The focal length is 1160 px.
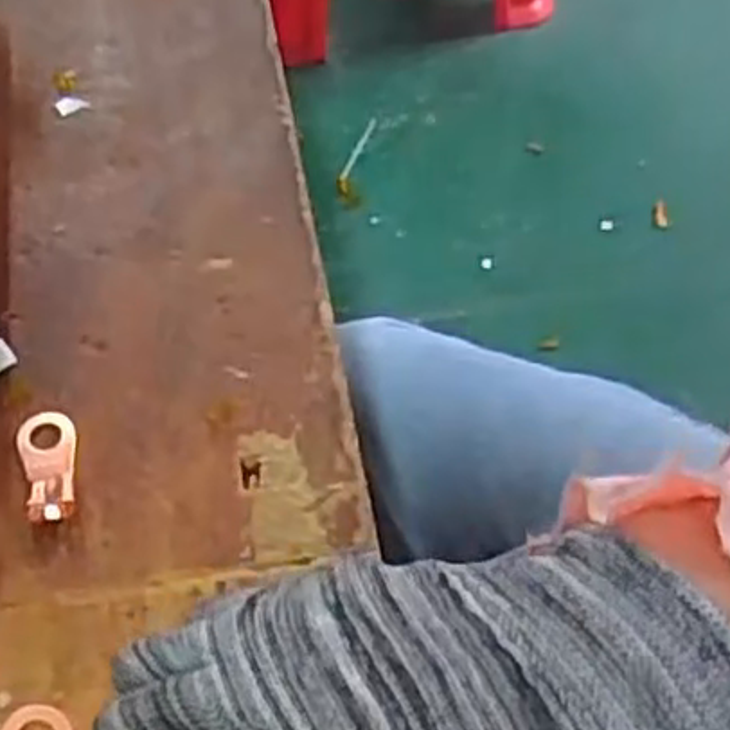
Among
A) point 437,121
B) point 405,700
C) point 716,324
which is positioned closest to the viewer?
point 405,700

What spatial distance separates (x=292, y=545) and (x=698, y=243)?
0.990 meters

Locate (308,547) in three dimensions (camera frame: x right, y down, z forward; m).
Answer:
(-0.017, 0.053, 0.339)

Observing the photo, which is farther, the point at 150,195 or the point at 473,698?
the point at 150,195

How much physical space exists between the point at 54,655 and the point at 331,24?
1.180 m

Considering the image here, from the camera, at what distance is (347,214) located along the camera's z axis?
4.335 ft

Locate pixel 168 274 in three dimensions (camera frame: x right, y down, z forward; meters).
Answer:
(-0.069, -0.032, 0.400)

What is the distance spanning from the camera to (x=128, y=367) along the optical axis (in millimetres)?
378

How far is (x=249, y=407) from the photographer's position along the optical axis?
0.367 meters

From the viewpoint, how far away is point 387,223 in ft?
4.293

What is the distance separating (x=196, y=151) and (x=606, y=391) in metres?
0.236

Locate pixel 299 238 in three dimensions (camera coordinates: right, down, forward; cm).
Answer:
(-2.4, -4.5, 41.1)

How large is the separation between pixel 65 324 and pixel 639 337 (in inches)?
34.73

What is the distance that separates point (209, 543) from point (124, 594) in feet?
0.094

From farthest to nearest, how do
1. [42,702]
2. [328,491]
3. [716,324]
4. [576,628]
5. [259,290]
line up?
[716,324] > [259,290] > [328,491] > [42,702] > [576,628]

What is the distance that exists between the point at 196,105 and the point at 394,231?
86.0cm

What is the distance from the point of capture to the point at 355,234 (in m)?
1.303

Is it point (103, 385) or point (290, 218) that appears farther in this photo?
point (290, 218)

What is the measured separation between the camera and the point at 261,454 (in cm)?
36.1

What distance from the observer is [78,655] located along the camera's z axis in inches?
12.70

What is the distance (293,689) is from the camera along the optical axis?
22.3 centimetres

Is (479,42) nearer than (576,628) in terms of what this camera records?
No

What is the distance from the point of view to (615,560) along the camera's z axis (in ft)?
0.832
